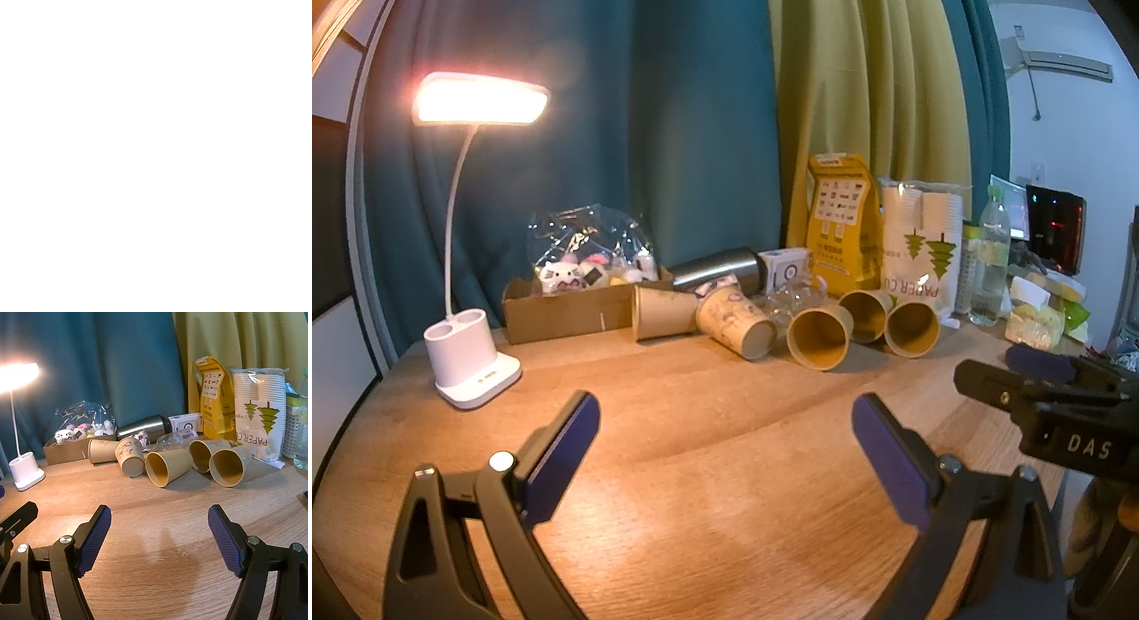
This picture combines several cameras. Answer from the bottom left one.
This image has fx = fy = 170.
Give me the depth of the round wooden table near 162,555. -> 7.6 in
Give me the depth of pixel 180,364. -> 19.8 in
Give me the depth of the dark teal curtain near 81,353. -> 17.8 in
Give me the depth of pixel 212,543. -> 7.7 in
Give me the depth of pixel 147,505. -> 11.4 in
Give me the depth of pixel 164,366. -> 19.0 in
